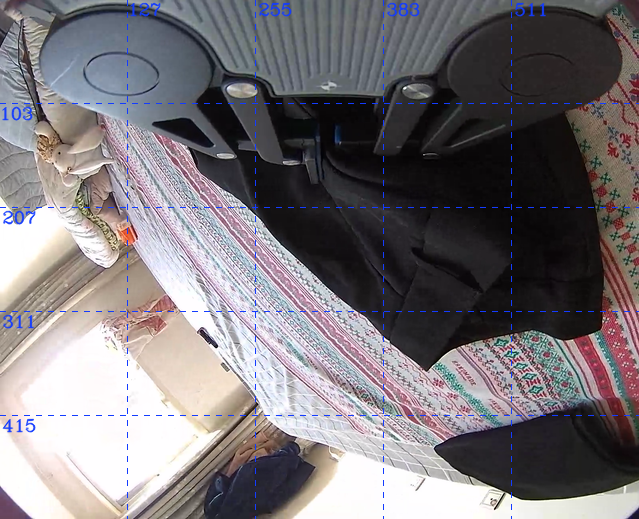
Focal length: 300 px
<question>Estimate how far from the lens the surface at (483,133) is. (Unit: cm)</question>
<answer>~8.1 cm</answer>
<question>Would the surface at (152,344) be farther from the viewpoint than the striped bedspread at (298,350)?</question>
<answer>yes</answer>
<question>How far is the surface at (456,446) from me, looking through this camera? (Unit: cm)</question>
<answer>~32.3 cm</answer>
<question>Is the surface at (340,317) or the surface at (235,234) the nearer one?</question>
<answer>the surface at (340,317)</answer>
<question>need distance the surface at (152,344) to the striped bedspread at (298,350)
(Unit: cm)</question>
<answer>~221.4 cm</answer>
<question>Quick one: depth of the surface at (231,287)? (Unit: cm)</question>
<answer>~57.2 cm</answer>
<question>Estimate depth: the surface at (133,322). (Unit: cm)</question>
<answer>~201.3 cm</answer>
